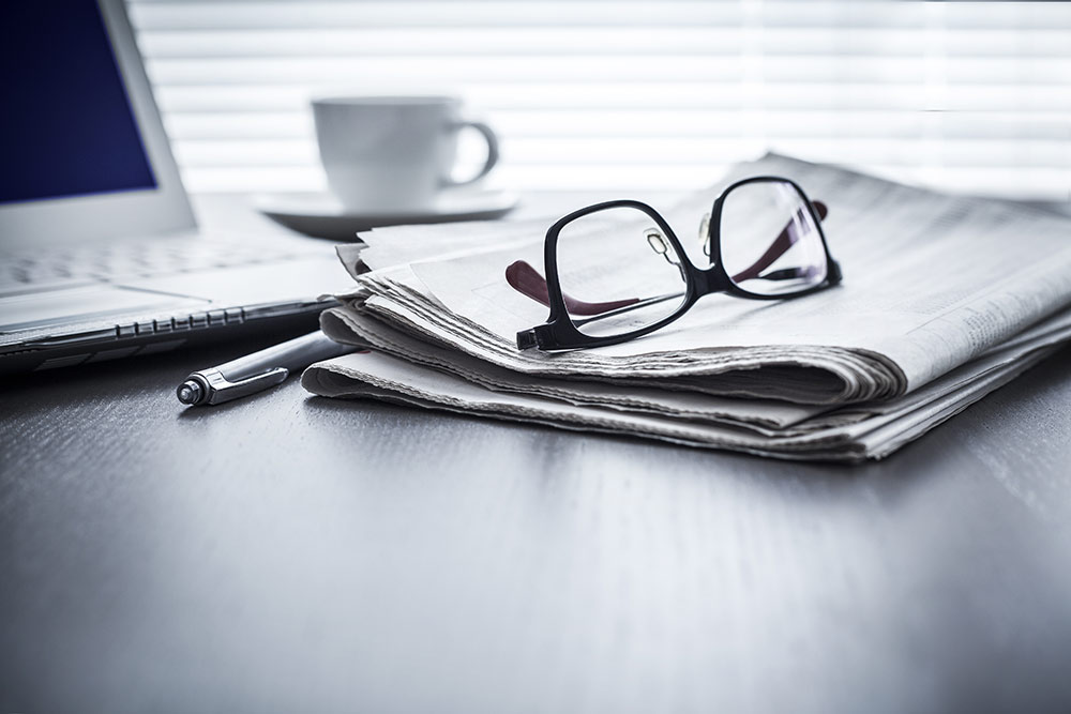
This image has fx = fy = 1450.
What's the range from the camera to the white saucer? Give it in millimeters. Answer in a sentence.
=> Along the camera's viewing axis, the white saucer is 828mm out.
How far is the surface at <817, 613> located from the white saucer at <350, 223>? Give it in millimeters. Answer in a sentence.
=> Between the surface at <817, 613> and the white saucer at <350, 223>, the distance is 478mm.
in the picture how much farther away the white coffee cup at <393, 150> is than the pen at <257, 370>
Give it in millimeters. Answer in a sentence.
=> The white coffee cup at <393, 150> sits deeper in the scene than the pen at <257, 370>, by 289mm.
What is the depth value of the eyeglasses? Give it in millimeters. Answer in a sentence.
=> The eyeglasses lies at roughly 625mm from the camera.
Depth reading at the eyeglass lens at <618, 272>? Give it in millimeters. Answer in a sentence.
=> In camera coordinates, the eyeglass lens at <618, 272> has a depth of 613mm.
